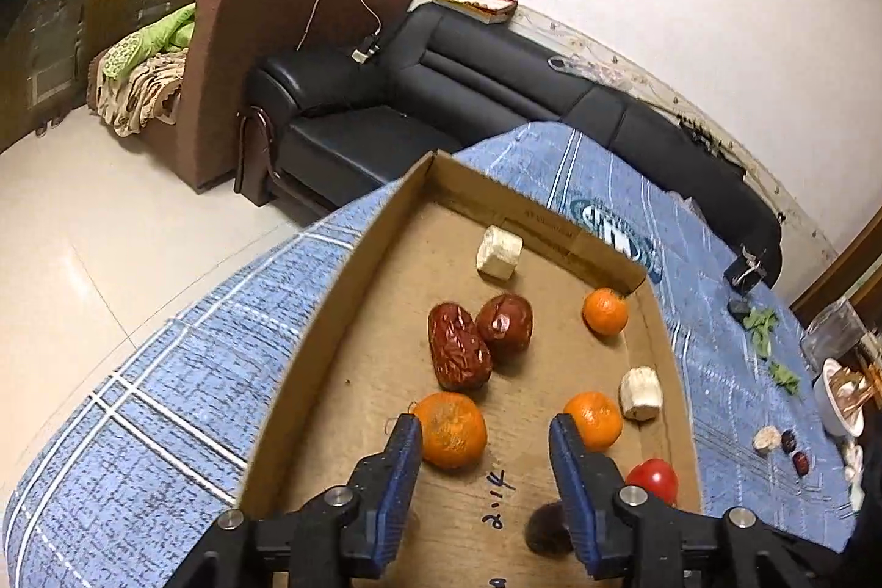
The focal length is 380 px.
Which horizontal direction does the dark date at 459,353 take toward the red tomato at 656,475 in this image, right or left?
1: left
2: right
2
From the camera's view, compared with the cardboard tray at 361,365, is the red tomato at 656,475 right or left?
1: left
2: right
2
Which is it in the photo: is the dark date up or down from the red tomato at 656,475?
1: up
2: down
1
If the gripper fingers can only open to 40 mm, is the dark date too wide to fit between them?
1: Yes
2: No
2
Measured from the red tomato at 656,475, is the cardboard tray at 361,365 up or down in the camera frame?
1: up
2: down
1
